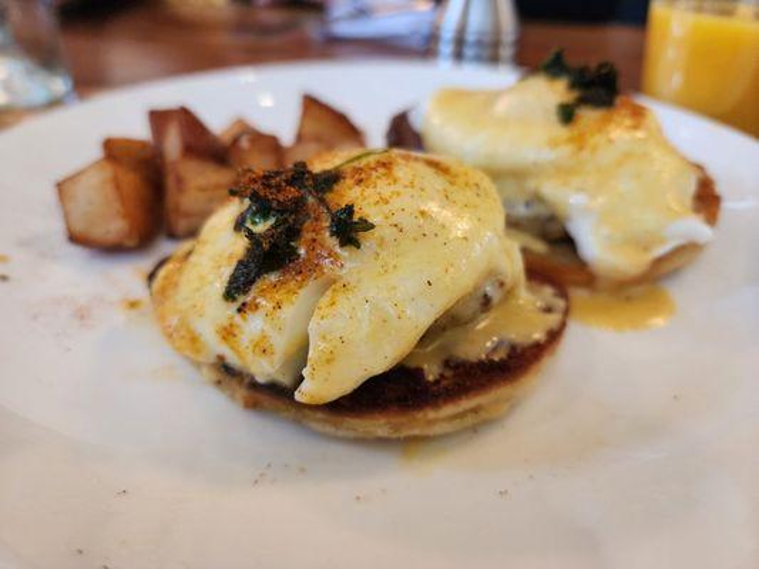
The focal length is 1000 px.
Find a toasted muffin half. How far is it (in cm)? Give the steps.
Pixel: (393, 387)
Edge pixels: (200, 370), (527, 390)
Span in pixels = sqrt((527 - 200)^2 + (390 - 370)^2) = 328 px
True span: about 7.5 cm
Distance = focal length * true span / span in pixels = 1000 * 7.5 / 328 = 22.9 cm
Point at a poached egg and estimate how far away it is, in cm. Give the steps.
Pixel: (349, 282)
Edge pixels: (167, 336), (503, 228)
Span in pixels = sqrt((503 - 167)^2 + (336 - 228)^2) = 353 px
True span: about 7.8 cm
Distance = focal length * true span / span in pixels = 1000 * 7.8 / 353 = 22.1 cm
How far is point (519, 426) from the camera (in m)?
0.235
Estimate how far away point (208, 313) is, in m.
0.226
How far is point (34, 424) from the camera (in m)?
0.222
